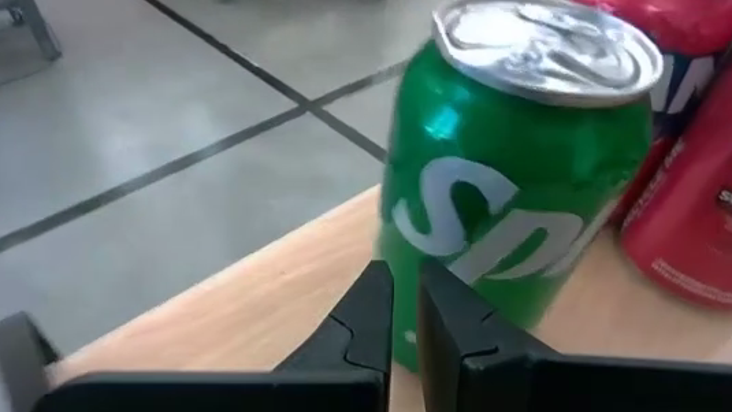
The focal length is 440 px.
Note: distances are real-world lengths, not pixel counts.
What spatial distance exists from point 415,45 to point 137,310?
2.040 meters

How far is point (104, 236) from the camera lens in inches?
56.41

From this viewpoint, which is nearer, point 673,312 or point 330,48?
point 673,312

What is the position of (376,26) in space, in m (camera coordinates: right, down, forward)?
(0.066, -1.105, 2.731)

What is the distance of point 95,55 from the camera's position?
2.277 m

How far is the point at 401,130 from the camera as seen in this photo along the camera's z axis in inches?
4.36

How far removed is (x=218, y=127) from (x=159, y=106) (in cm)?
34.1

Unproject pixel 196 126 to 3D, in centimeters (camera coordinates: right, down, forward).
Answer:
(-73.3, -34.3, 189.0)

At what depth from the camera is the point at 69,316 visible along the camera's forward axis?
1.216 meters

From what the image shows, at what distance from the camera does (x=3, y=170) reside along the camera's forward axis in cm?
163.6

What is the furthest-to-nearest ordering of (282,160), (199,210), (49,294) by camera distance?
(282,160) → (199,210) → (49,294)

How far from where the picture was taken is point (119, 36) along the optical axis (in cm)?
244.3

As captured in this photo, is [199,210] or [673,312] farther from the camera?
[199,210]

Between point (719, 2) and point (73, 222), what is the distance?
1.728 meters

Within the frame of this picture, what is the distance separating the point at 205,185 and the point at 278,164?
28.4 centimetres

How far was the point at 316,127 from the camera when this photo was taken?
76.10 inches

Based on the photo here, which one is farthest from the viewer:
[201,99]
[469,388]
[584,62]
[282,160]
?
[201,99]

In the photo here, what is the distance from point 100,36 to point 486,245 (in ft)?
9.630

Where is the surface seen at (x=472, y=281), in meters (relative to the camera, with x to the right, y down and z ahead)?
(0.029, 0.020, 0.120)

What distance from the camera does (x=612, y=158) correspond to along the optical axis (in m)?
0.101

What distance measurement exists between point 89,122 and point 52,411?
2214 millimetres

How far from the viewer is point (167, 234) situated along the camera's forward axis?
1449 mm

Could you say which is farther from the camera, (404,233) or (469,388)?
(404,233)
